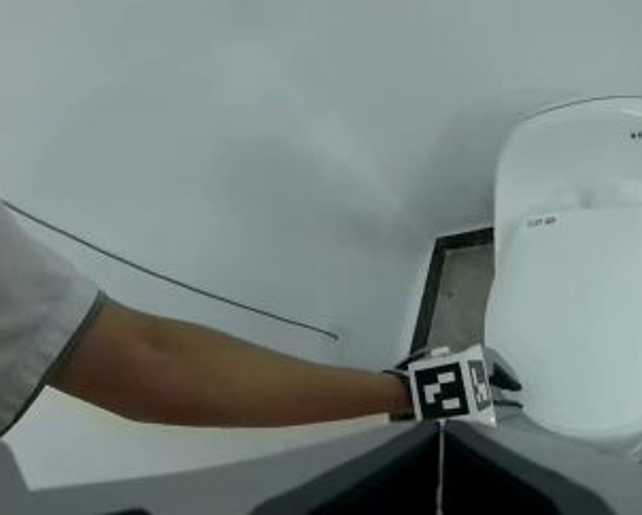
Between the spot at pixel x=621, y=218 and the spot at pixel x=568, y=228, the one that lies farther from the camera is the spot at pixel x=568, y=228.
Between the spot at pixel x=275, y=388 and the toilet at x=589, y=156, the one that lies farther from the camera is the toilet at x=589, y=156.
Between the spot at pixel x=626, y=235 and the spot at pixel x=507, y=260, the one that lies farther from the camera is the spot at pixel x=507, y=260.
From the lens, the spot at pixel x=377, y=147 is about 1025 mm away.
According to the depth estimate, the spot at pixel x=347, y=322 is 929 mm from the camera.
